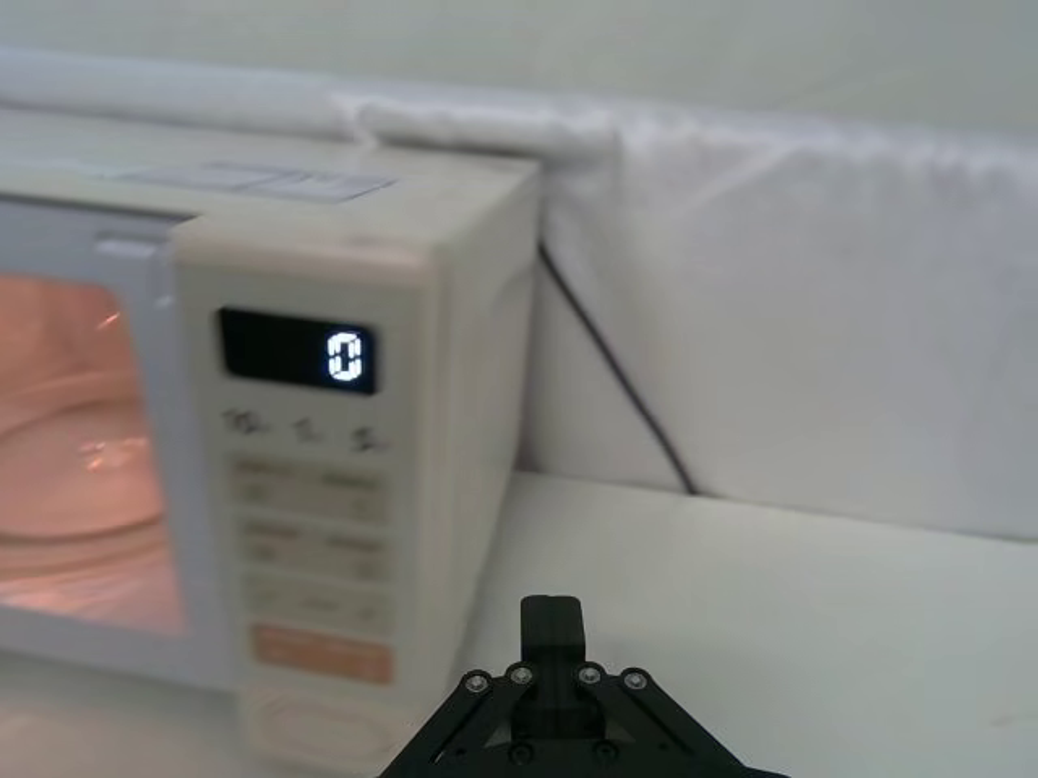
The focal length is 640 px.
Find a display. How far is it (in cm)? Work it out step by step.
Position in the image: (283, 349)
Edge pixels: (222, 342), (377, 361)
Size in pixels = sqrt((377 - 222)^2 + (361 - 342)^2) = 156 px
Real size: about 5.0 cm
Depth = focal length * real size / size in pixels = 640 * 5.0 / 156 = 20.5 cm
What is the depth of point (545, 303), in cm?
48.8
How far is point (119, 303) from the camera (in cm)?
22.1
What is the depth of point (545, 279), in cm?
47.8
